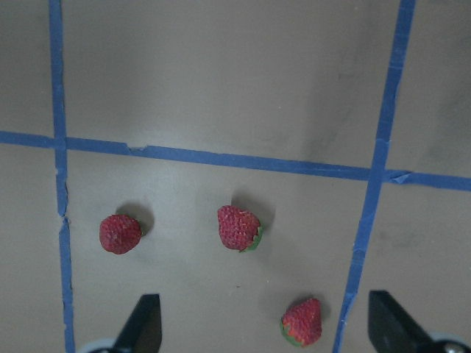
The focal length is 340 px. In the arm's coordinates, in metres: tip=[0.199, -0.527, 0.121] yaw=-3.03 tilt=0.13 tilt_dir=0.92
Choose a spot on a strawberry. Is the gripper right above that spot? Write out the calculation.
Strawberry: at (239, 226)
Spot straight below the gripper: (266, 222)
Error right in the picture ≈ -0.018 m
Error up in the picture ≈ 0.007 m
Picture right, in the arm's axes = (cos(yaw), sin(yaw)) = (cos(-3.03), sin(-3.03)) = (-0.994, -0.111)
Picture up, in the arm's axes = (-sin(yaw), cos(yaw)) = (0.111, -0.994)
Move = error right × picture right + error up × picture up = -0.018 × (-0.994, -0.111) + 0.007 × (0.111, -0.994) = (0.019, -0.005) m
New position = tip + move = (0.199, -0.527) + (0.019, -0.005) = (0.218, -0.532) m
Distance to move = √(0.019² + (-0.005)²) = 0.01965 m
Lined up (within 0.02 m)? 0.01965 < 0.02, so yes
